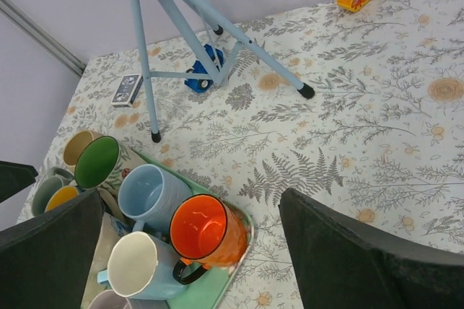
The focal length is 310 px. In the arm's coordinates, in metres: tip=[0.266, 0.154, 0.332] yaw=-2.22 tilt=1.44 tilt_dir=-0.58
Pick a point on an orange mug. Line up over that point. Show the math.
Orange mug: pixel (207, 228)
Going straight down, the gripper lands at: (320, 287)
Error right in the image ≈ -0.145 m
Error up in the image ≈ 0.096 m
Image right, in the arm's axes = (cos(yaw), sin(yaw)) = (cos(-2.22), sin(-2.22)) = (-0.605, -0.797)
Image up, in the arm's axes = (-sin(yaw), cos(yaw)) = (0.797, -0.605)
Move = error right × image right + error up × image up = -0.145 × (-0.605, -0.797) + 0.096 × (0.797, -0.605) = (0.164, 0.057) m
Target = tip + move = (0.266, 0.154) + (0.164, 0.057) = (0.430, 0.211) m
Distance to move = √(0.164² + 0.057²) = 0.174 m
Lined up before moving (within 0.02 m)? 0.174 ≥ 0.02, so no
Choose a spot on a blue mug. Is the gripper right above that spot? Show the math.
Blue mug: pixel (143, 259)
Going straight down, the gripper lands at: (320, 287)
Error right in the image ≈ -0.199 m
Error up in the image ≈ 0.037 m
Image right, in the arm's axes = (cos(yaw), sin(yaw)) = (cos(-2.22), sin(-2.22)) = (-0.605, -0.797)
Image up, in the arm's axes = (-sin(yaw), cos(yaw)) = (0.797, -0.605)
Move = error right × image right + error up × image up = -0.199 × (-0.605, -0.797) + 0.037 × (0.797, -0.605) = (0.150, 0.136) m
Target = tip + move = (0.266, 0.154) + (0.150, 0.136) = (0.416, 0.290) m
Distance to move = √(0.150² + 0.136²) = 0.202 m
Lined up (within 0.02 m)? 0.202 ≥ 0.02, so no
